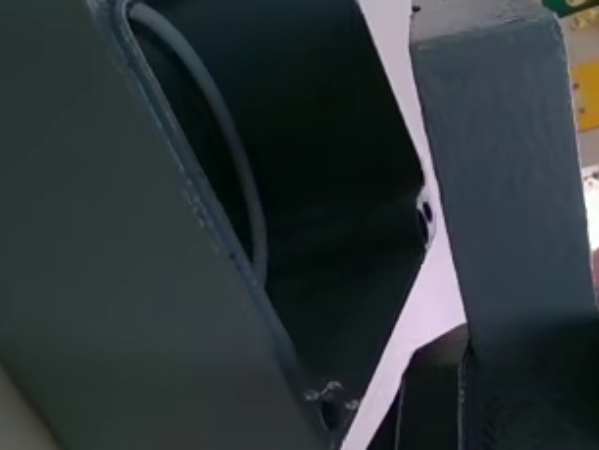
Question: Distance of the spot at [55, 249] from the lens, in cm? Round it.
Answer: 10 centimeters

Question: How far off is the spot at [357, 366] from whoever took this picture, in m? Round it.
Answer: 0.11 meters

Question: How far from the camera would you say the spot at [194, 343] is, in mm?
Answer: 98 millimeters

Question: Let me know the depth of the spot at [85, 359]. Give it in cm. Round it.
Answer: 10 centimeters

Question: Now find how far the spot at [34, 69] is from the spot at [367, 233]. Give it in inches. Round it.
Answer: 3 inches

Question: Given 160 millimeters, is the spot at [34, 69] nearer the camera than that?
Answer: yes

